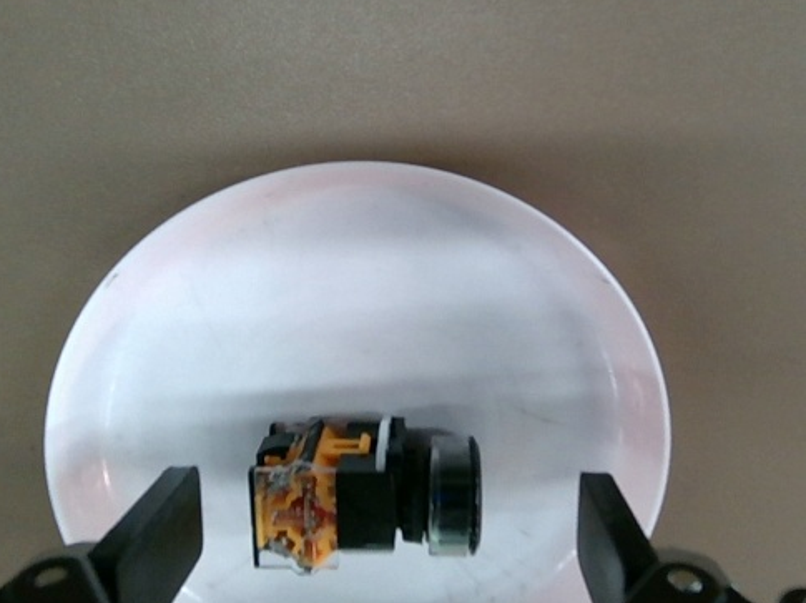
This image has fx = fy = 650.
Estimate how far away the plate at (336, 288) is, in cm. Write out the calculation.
True size ≈ 17.9 cm
Edge pixels: (49, 406), (667, 406)
Size in the image = 667 - 49 = 618 px
Distance = focal length * true size / size in the image = 650 * 17.9 / 618 = 18.8 cm
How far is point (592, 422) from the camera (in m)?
0.21
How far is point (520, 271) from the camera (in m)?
0.19
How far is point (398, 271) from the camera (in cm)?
19.4
